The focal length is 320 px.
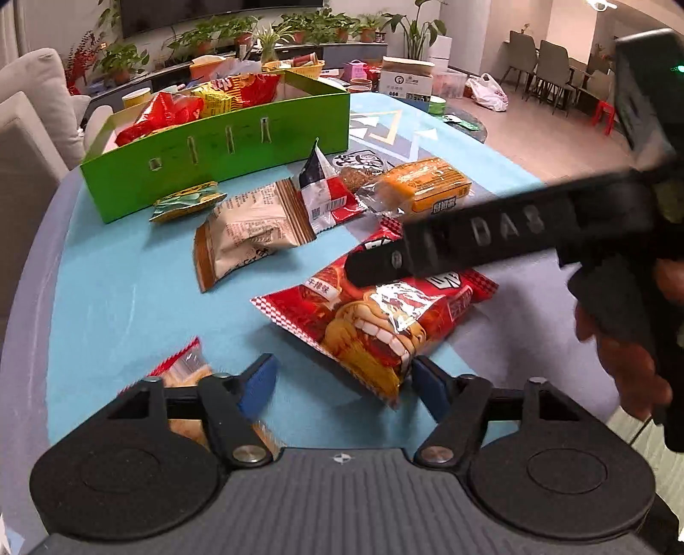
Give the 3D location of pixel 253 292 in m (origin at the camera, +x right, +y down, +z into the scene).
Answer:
(-0.057, 0.004, 0.201)

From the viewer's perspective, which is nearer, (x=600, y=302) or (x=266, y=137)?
(x=600, y=302)

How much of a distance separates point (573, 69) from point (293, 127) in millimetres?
4998

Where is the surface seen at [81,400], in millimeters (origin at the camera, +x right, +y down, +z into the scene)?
(-159, 70, 138)

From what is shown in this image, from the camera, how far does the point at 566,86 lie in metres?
2.545

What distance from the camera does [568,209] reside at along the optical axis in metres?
0.080

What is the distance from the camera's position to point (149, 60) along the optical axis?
1.548 m

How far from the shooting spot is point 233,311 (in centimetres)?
19.1

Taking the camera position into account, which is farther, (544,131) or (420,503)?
(544,131)

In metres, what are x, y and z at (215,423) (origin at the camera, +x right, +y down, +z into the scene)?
(-0.032, 0.034, 0.071)

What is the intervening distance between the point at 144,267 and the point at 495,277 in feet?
0.871

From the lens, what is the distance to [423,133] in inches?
15.48

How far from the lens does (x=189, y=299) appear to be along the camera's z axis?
195 millimetres

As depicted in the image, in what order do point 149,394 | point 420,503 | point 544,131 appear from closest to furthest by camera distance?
point 420,503 → point 149,394 → point 544,131

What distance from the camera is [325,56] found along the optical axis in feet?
6.968

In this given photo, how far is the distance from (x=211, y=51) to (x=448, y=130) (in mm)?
2222

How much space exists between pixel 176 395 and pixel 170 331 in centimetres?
10.5

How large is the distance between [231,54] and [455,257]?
8.147 feet

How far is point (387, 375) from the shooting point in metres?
0.136

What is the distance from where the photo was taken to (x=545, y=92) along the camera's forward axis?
312.8 cm

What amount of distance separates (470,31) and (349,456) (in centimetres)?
457.7

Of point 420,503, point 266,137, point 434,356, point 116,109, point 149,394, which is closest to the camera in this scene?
point 420,503

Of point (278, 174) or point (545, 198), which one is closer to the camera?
point (545, 198)
